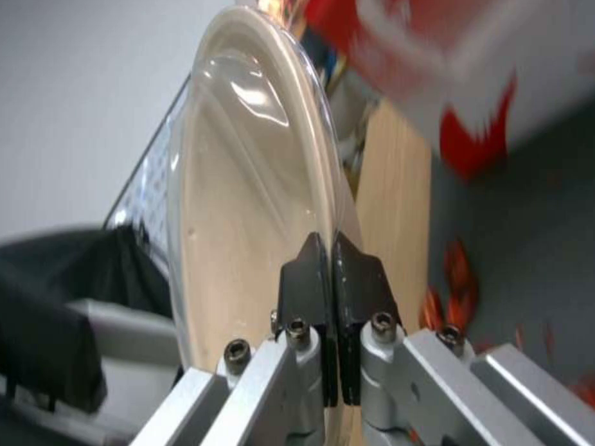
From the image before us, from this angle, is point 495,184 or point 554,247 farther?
point 495,184

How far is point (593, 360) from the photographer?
200 mm

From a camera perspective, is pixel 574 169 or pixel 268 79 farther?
pixel 574 169

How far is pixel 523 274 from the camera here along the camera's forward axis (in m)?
0.268

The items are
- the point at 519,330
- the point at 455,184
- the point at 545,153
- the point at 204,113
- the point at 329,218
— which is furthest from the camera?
the point at 455,184

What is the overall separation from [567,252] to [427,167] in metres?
0.225

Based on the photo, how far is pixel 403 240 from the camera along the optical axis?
445 mm

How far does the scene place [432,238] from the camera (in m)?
0.392

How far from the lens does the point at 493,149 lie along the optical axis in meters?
0.338

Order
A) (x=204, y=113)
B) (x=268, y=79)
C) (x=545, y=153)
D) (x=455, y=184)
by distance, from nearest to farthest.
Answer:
(x=268, y=79), (x=204, y=113), (x=545, y=153), (x=455, y=184)

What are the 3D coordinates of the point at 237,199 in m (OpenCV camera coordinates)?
(-0.038, -0.011, 0.201)

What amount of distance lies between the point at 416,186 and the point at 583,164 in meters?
0.214

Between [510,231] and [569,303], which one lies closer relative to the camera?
[569,303]

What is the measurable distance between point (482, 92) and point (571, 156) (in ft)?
0.280

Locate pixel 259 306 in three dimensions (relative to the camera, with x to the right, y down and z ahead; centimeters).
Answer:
(-2.4, 3.9, 19.5)

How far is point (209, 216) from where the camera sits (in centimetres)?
21.3

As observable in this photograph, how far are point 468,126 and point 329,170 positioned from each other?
26.8cm

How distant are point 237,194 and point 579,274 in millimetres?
253

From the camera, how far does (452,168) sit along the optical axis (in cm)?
40.2

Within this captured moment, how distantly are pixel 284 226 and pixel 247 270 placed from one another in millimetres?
37

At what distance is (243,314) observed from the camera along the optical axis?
19.9 cm

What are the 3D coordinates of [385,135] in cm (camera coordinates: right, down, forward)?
(17.2, -12.7, 61.2)

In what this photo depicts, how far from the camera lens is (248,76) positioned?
0.185 metres
